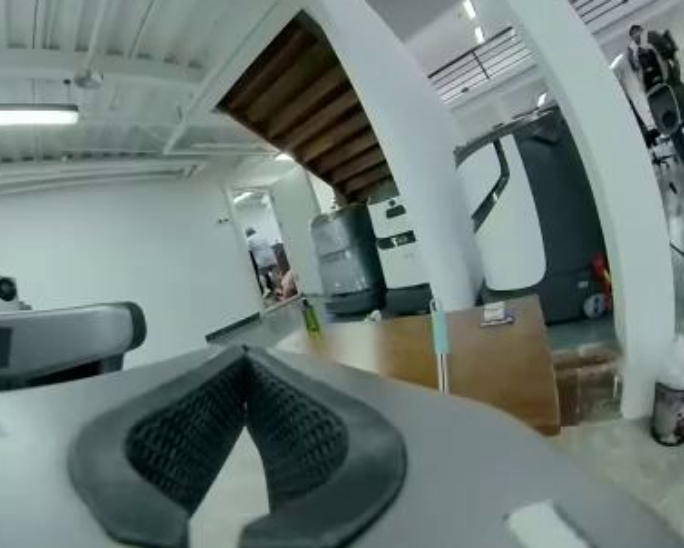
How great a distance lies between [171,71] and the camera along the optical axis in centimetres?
142.8

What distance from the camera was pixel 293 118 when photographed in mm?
2416

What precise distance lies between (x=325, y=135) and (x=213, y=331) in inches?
107.03

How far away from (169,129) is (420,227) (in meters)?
2.536

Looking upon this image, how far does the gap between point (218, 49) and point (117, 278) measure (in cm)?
253.4

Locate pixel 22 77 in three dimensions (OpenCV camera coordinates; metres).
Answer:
(-1.844, -1.115, 0.602)

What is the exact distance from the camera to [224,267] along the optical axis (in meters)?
3.451

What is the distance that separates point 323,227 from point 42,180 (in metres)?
3.044

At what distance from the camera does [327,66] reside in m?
1.952

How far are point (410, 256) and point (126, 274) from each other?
284.5 centimetres

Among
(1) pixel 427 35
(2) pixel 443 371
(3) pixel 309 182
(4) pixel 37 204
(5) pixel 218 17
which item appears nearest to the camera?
(2) pixel 443 371

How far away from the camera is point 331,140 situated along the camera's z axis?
8.949 ft

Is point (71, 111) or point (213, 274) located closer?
point (71, 111)

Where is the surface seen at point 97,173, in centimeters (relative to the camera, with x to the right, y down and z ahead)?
(-242.7, -93.4, 188.2)

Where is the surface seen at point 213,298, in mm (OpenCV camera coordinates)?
(-1602, 368, 3265)

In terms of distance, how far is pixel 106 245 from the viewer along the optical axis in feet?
7.276

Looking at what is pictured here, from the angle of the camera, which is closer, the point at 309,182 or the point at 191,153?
the point at 191,153

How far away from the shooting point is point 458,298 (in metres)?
1.595

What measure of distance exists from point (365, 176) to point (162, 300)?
2.870 meters

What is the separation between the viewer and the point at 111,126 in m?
1.745

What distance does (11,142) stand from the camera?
1094mm

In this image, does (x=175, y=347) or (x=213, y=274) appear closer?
(x=175, y=347)

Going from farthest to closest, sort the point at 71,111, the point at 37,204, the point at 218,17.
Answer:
1. the point at 37,204
2. the point at 218,17
3. the point at 71,111
